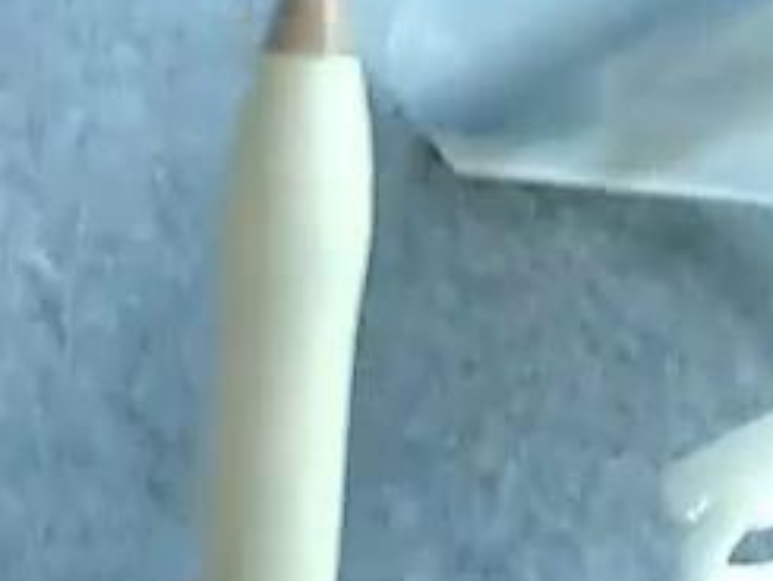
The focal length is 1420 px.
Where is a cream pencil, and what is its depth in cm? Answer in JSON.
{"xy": [279, 345], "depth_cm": 11.2}
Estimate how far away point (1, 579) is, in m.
0.273
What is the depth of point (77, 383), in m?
0.292
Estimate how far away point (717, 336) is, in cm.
30.4
